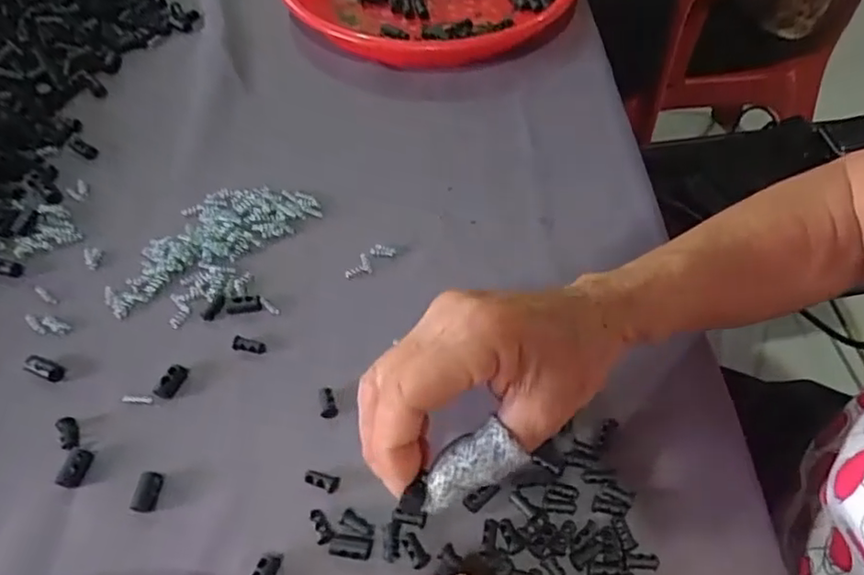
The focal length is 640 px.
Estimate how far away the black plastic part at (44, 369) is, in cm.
34.6
